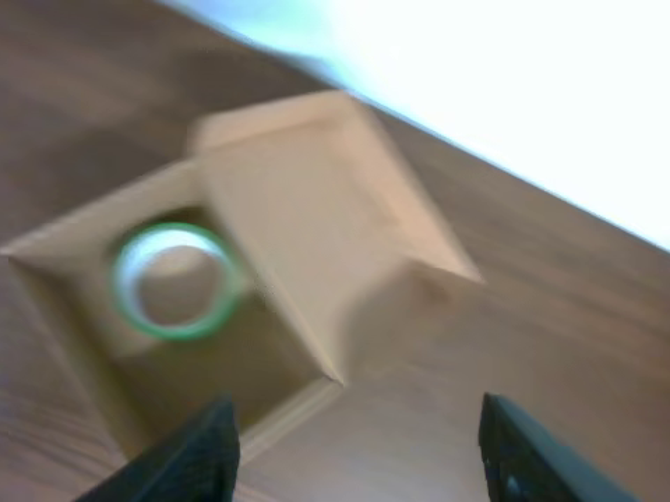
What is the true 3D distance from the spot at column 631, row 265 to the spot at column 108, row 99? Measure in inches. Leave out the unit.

22.8

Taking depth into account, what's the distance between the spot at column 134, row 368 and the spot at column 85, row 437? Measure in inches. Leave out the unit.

2.4

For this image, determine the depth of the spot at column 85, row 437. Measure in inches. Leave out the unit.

14.6

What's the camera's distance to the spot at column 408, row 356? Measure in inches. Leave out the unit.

16.9

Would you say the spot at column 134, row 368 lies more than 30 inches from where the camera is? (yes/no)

No

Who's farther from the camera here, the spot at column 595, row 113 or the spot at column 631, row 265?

spot at column 631, row 265

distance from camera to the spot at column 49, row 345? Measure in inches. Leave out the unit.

15.0

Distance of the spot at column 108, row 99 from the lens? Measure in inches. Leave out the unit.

17.3

